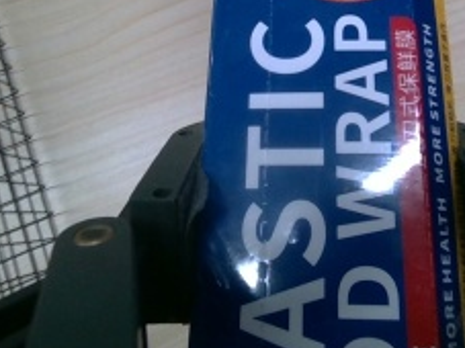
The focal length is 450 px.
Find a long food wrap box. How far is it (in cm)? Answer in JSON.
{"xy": [332, 283], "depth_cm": 7.5}
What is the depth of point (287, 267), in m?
0.08
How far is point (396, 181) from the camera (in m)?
0.08
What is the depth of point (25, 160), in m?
0.22
